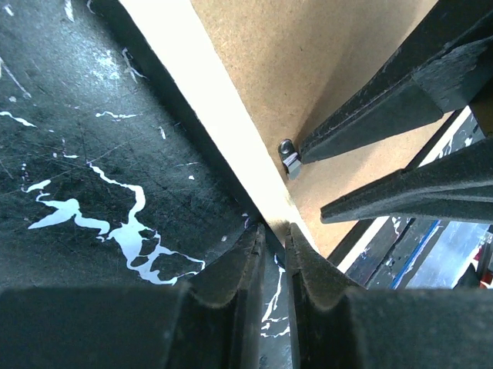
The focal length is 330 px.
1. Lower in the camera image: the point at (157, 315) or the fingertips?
the point at (157, 315)
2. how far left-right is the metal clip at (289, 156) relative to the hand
right 0.7 cm
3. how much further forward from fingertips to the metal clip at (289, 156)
approx. 1.9 cm
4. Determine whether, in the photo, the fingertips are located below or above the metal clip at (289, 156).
below
